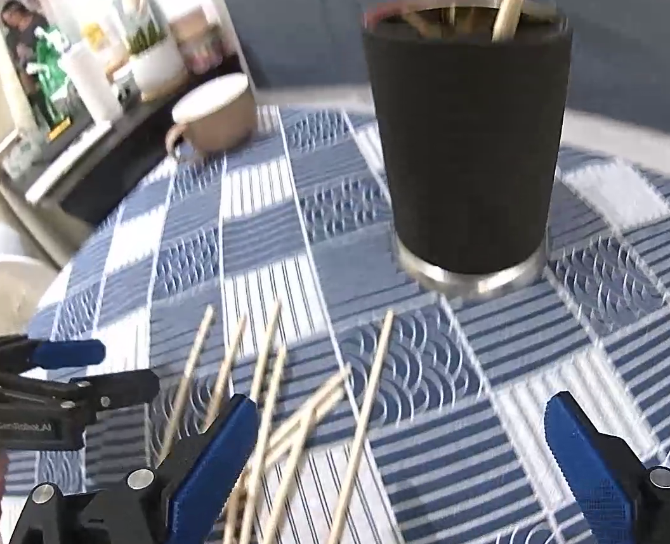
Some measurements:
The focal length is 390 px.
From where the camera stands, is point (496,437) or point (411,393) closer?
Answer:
point (496,437)
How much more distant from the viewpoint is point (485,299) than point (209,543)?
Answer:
approximately 57 millimeters
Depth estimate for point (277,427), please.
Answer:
approximately 217 millimeters
